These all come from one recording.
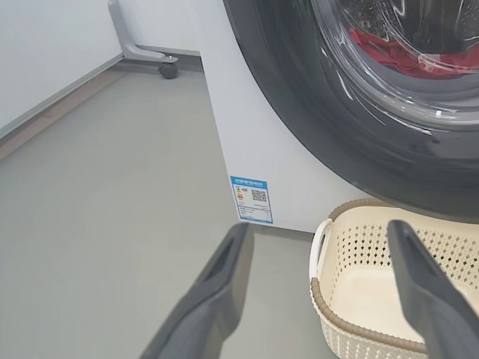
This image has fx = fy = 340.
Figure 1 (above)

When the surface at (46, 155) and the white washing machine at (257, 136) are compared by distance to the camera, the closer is the white washing machine at (257, 136).
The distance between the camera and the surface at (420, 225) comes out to 18.4 inches.
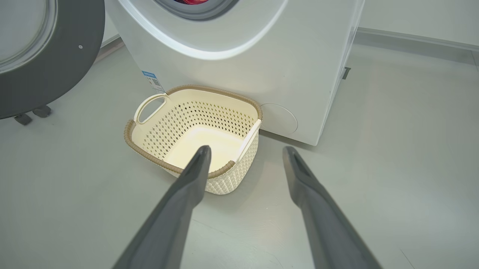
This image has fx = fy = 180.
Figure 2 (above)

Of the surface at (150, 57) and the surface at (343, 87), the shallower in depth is the surface at (150, 57).
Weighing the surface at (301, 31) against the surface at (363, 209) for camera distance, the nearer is the surface at (301, 31).
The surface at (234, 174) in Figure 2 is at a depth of 14.7 inches.
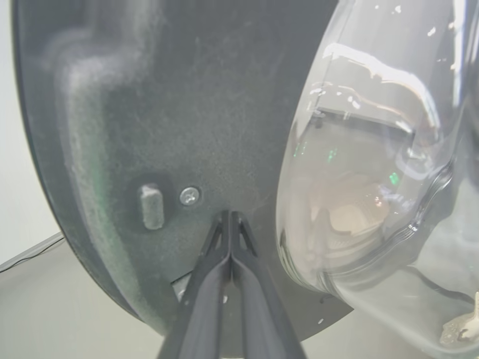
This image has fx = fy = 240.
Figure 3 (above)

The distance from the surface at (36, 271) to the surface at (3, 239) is 4.5 inches.
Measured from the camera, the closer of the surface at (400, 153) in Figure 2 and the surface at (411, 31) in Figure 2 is the surface at (400, 153) in Figure 2.
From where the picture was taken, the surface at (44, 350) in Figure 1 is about 20.6 inches away.
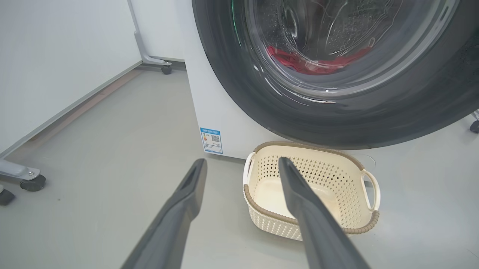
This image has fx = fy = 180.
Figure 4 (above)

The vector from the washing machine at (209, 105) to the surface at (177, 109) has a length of 15.3 inches.
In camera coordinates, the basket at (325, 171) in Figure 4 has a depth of 20.3 inches.
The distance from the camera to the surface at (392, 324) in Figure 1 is 18.2 inches.
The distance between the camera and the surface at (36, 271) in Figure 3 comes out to 23.3 inches.
